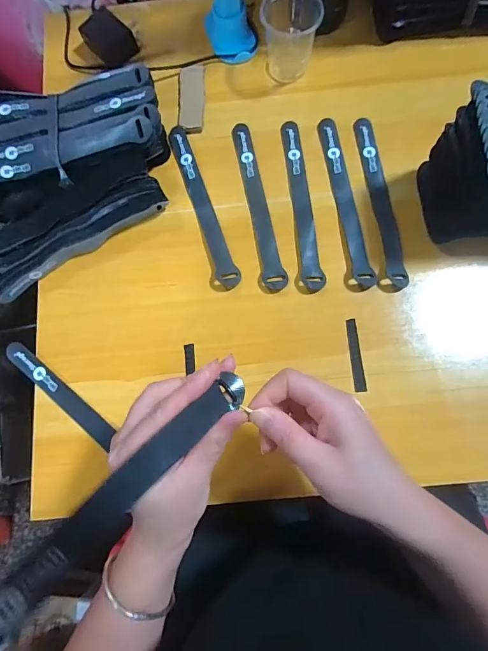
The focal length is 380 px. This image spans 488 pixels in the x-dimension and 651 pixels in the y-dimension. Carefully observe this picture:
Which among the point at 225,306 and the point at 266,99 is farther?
the point at 266,99

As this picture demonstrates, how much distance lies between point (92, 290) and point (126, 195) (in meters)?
0.109

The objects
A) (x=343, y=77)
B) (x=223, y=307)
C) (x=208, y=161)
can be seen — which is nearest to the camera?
(x=223, y=307)

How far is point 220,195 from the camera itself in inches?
16.65

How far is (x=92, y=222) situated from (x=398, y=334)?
33.9cm

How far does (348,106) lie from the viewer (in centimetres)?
45.2

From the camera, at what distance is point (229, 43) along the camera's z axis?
0.469 metres

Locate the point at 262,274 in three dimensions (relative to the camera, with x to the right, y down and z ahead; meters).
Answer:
(0.019, -0.053, 0.392)

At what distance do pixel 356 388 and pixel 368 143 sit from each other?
0.913 ft

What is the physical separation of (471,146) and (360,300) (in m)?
0.158

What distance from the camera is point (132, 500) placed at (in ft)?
0.629

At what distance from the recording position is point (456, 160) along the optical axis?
1.109ft

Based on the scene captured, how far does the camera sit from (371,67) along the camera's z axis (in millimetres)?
489

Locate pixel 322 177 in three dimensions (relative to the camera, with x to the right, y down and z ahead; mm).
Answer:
(88, -165, 421)

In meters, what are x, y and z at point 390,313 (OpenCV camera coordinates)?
(0.148, -0.012, 0.381)

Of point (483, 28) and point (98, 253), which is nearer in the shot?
point (98, 253)

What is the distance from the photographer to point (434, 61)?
49.4 centimetres

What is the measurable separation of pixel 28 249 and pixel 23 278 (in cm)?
3.1

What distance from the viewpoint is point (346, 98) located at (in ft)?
1.506

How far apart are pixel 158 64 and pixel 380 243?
368mm

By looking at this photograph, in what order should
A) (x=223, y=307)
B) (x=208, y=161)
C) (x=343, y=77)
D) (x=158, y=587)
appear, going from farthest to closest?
(x=343, y=77), (x=208, y=161), (x=223, y=307), (x=158, y=587)

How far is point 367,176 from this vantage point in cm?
42.0

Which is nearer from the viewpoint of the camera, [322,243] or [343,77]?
[322,243]
